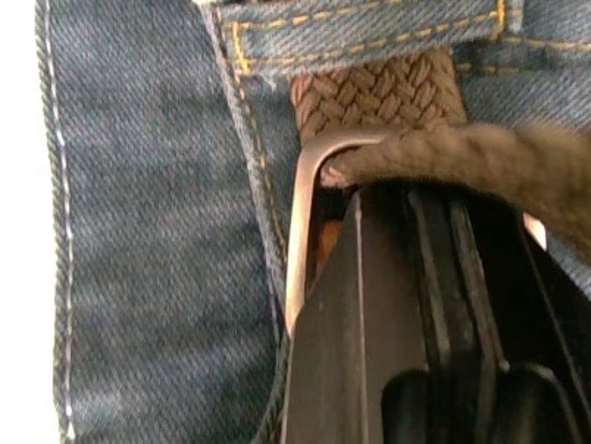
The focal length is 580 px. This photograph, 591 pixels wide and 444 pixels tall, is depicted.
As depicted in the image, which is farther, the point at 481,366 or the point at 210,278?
the point at 210,278

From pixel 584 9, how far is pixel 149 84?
0.083 metres

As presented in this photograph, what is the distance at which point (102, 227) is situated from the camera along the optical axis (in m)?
0.111

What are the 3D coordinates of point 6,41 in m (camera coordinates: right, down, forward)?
(-0.058, -0.036, 0.120)

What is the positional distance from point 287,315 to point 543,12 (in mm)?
69

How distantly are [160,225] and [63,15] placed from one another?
4.6 cm

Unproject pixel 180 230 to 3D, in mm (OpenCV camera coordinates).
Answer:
(-21, 1, 110)

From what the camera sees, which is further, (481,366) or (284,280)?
(284,280)

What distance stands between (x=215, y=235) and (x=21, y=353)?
0.135ft

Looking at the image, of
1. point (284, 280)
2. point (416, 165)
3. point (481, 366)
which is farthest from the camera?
point (284, 280)

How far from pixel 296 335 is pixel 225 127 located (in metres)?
0.057

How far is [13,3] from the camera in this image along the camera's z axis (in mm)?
121

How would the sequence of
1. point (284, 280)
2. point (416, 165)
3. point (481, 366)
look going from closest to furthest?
point (481, 366) < point (416, 165) < point (284, 280)

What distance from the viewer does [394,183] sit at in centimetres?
8.6

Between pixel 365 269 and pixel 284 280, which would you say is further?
pixel 284 280

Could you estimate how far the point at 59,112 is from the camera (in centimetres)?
11.3

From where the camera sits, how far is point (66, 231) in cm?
11.0

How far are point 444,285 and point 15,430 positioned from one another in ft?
0.288

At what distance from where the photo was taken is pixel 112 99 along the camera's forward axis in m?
0.114

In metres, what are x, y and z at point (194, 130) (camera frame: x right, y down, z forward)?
(-0.019, -0.018, 0.113)

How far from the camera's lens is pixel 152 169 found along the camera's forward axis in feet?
0.369

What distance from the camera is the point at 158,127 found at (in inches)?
4.49

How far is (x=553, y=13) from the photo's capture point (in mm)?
95
